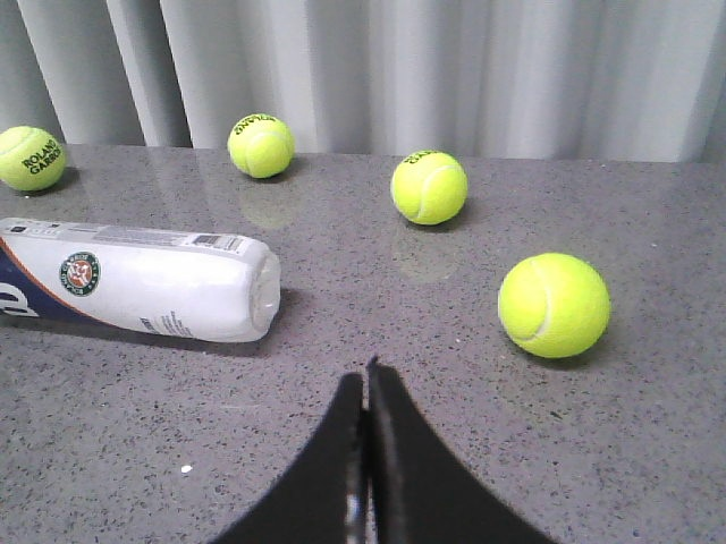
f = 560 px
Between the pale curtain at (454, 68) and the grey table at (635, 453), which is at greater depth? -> the pale curtain
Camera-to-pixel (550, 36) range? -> roughly 56.1 cm
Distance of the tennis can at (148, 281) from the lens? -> roughly 36.2 cm
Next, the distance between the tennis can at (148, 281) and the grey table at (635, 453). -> roughly 30.6 cm
